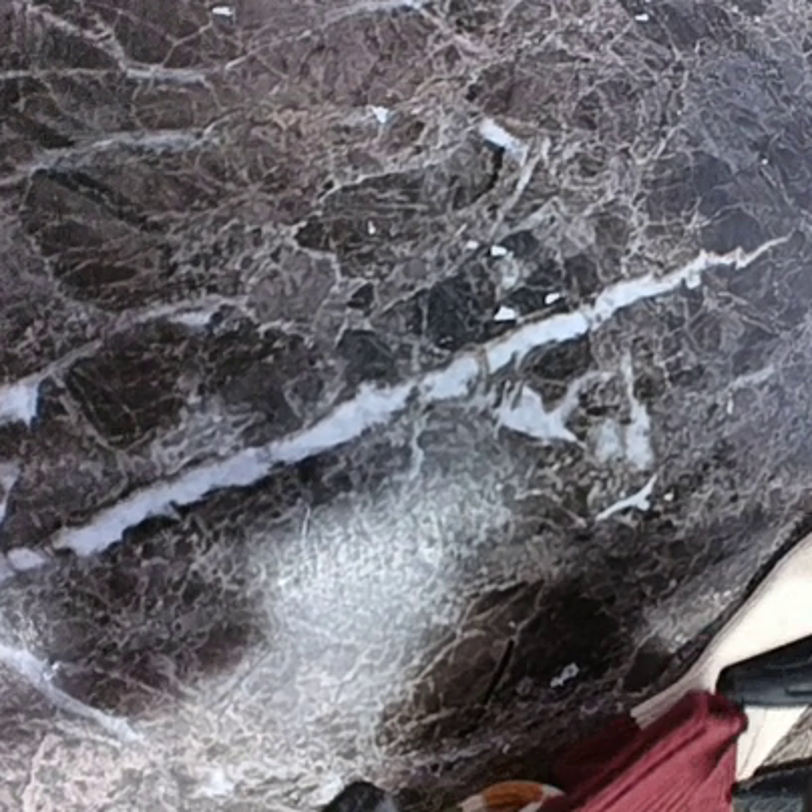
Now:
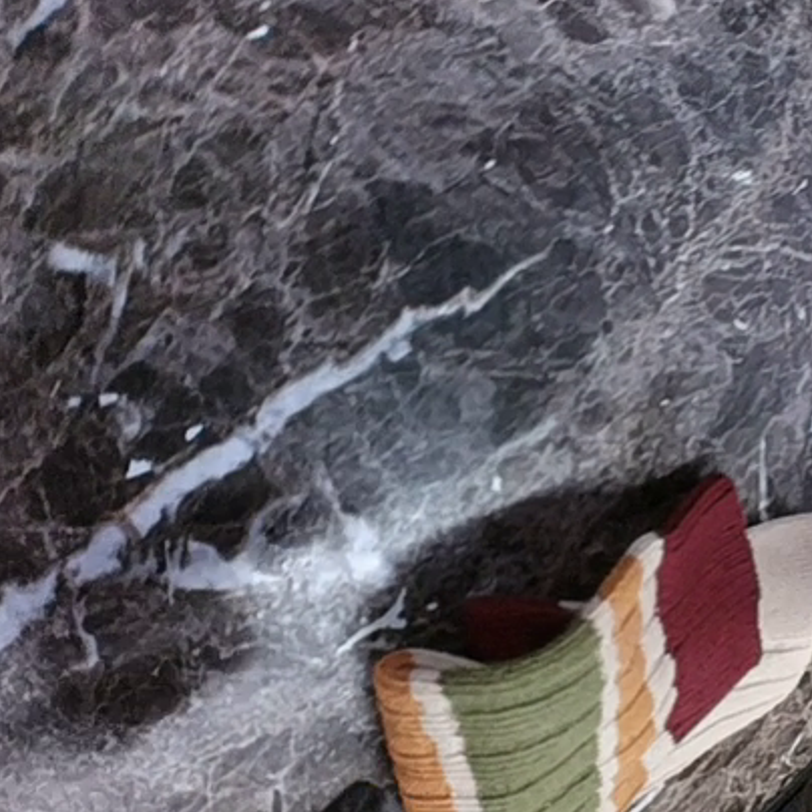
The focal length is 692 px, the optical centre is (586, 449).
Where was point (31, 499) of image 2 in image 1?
[413, 314]
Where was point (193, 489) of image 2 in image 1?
[540, 344]
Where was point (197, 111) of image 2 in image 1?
[599, 59]
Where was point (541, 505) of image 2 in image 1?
[752, 434]
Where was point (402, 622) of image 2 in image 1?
[646, 504]
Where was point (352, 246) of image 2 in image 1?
[679, 193]
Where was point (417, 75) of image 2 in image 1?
[731, 82]
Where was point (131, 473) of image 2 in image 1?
[499, 316]
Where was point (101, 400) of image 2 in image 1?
[493, 250]
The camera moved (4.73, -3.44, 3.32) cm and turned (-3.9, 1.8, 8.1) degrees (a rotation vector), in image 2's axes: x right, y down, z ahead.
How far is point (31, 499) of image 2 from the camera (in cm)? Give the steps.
Match in image 1: (413, 314)
Lens distortion: too large to triangulate
Estimated depth ~ 8.2 cm
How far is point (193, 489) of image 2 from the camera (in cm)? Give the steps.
Match in image 1: (540, 344)
Lens distortion: too large to triangulate
Estimated depth ~ 10.0 cm
